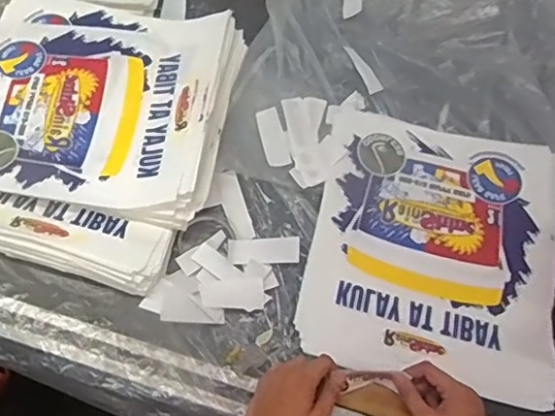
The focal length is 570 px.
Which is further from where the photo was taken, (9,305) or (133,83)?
(133,83)

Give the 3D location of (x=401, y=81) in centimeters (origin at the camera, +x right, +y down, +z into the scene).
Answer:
(19.5, -20.3, 93.1)

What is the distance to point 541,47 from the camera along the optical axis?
97.4 centimetres

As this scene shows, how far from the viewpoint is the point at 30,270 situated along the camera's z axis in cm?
76.6

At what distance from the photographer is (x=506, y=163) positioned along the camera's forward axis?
88.3 cm

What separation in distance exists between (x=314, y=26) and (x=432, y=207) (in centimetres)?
36.2

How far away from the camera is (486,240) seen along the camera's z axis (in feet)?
2.76

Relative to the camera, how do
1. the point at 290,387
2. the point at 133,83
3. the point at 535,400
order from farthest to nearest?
the point at 133,83 > the point at 535,400 > the point at 290,387

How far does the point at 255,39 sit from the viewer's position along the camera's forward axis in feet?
3.12

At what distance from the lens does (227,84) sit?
32.87 inches

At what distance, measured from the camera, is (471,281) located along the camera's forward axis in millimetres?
819

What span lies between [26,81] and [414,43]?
24.80 inches

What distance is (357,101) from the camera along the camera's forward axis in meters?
0.91

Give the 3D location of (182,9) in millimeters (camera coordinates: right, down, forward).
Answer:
(-167, -350, 973)

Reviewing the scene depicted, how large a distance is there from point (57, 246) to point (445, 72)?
637 millimetres

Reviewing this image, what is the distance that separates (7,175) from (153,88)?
0.811 feet

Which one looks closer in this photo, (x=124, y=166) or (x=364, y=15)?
(x=124, y=166)

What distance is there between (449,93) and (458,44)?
0.371ft

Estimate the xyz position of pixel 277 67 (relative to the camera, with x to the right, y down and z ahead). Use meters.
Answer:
(-0.001, -0.231, 0.926)

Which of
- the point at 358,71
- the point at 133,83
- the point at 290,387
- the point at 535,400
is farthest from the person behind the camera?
the point at 358,71

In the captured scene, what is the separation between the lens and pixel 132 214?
2.486ft

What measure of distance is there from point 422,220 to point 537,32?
0.40 metres

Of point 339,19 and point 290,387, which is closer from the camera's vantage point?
point 290,387
